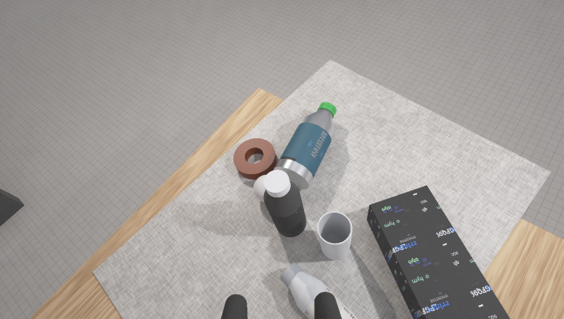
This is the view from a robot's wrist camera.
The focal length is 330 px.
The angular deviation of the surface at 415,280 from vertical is 90 deg.
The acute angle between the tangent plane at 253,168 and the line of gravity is 90 deg.
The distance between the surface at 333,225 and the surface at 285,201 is 9.7 centimeters.
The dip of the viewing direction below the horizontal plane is 57 deg.
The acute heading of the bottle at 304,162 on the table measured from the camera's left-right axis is 63 deg.
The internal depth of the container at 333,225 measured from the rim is 7.4 centimeters.
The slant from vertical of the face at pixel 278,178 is 90 deg.
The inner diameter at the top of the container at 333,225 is 4.0 centimeters.
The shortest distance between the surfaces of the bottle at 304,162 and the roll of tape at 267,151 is 1.6 centimeters.
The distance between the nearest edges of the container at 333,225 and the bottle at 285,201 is 2.9 centimeters.
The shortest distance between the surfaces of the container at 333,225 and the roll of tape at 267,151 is 13.8 centimeters.
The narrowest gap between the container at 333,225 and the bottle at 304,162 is 6.9 centimeters.
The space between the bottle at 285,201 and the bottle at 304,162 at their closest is 3.1 centimeters.
